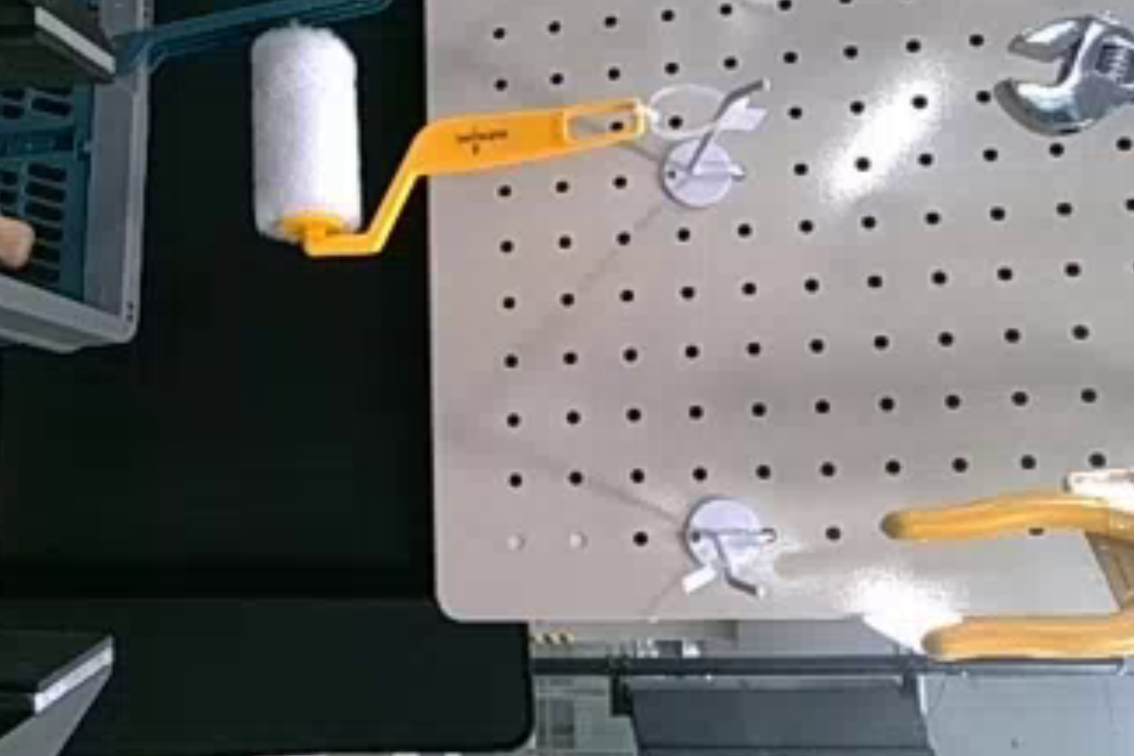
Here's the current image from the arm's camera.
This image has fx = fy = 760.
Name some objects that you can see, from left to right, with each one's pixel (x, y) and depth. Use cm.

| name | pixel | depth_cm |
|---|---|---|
| yellow paint roller | [306, 131] | 29.1 |
| white plastic hook | [698, 169] | 36.7 |
| white plastic hook | [722, 537] | 34.3 |

